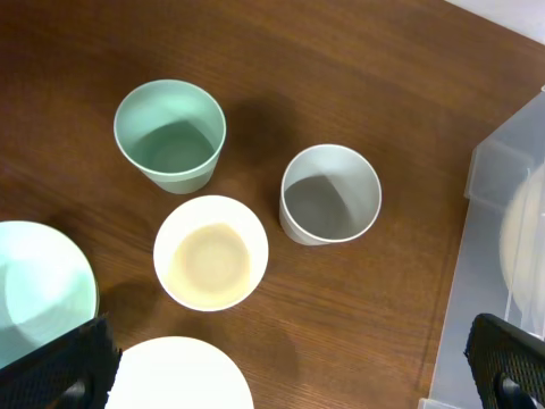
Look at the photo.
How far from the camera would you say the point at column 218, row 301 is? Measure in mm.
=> About 281 millimetres.
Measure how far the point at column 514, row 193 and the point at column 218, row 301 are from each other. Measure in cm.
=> Somewhere around 25.6 centimetres.
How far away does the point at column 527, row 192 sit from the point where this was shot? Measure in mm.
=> It's roughly 267 millimetres from the lens.
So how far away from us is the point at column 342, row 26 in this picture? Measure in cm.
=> Maybe 42.2 centimetres.
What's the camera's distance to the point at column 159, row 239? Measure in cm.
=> 25.1 centimetres, roughly.
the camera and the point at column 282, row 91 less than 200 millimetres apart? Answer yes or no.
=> No
